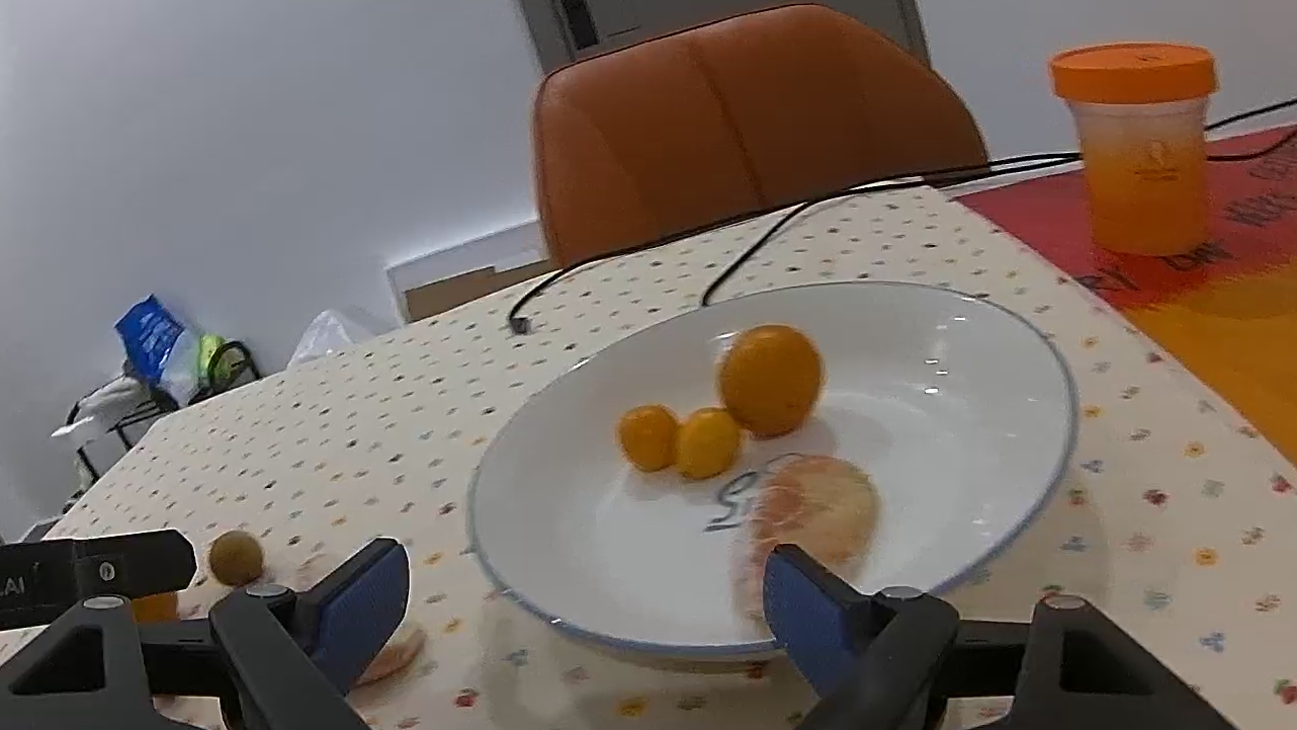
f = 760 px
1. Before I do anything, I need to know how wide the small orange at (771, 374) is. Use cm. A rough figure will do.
4cm
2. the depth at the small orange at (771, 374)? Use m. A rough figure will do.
0.27m
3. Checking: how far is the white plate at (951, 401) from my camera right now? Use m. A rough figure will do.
0.25m
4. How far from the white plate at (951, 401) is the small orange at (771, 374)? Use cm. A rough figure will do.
7cm
